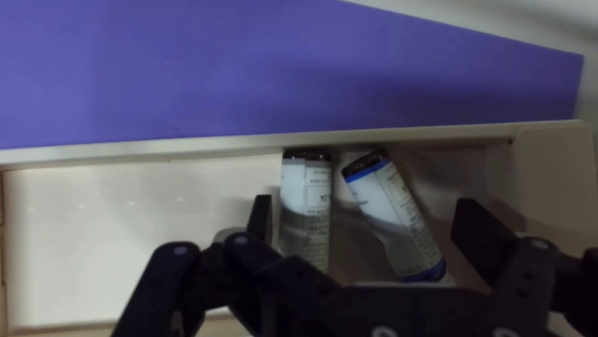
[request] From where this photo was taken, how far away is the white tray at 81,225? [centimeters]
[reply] 17.0 centimeters
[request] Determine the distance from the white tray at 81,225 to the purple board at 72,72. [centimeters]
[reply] 7.7 centimeters
